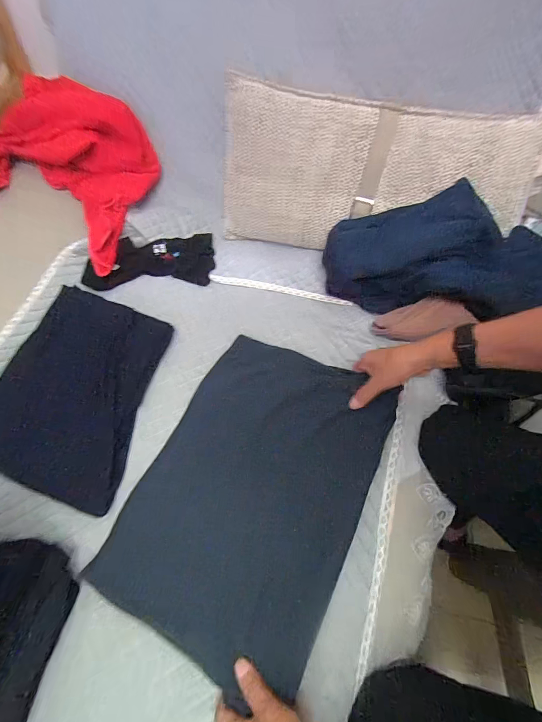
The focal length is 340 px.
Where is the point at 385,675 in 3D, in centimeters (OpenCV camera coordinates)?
(15.0, 40.9, 44.8)

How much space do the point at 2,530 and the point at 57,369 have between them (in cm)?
27.0

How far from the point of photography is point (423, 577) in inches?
19.55

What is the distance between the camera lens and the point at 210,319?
0.71m

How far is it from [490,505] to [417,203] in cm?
55.3

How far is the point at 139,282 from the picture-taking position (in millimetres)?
766

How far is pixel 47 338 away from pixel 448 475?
74.4 centimetres

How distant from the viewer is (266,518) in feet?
1.66

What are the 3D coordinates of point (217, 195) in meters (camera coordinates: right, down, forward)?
(-0.131, -0.415, 0.834)

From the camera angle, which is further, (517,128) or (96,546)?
(517,128)

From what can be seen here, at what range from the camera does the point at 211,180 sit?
32.14 inches

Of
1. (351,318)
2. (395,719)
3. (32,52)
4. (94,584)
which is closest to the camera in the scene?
(395,719)

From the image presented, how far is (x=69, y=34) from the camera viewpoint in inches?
33.75

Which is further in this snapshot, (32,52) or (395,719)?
(32,52)

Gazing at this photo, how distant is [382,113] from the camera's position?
0.63 m

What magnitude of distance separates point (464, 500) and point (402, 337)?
11.09 inches

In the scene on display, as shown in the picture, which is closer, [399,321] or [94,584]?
[94,584]

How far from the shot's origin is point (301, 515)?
0.51 m

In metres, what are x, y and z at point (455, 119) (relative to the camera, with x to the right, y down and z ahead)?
(0.343, -0.452, 0.622)

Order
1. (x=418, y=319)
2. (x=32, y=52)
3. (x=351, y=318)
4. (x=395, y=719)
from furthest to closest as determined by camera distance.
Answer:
1. (x=32, y=52)
2. (x=351, y=318)
3. (x=418, y=319)
4. (x=395, y=719)

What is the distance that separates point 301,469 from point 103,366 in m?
0.41

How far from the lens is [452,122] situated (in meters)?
0.62

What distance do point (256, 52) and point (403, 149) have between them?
1.423 feet
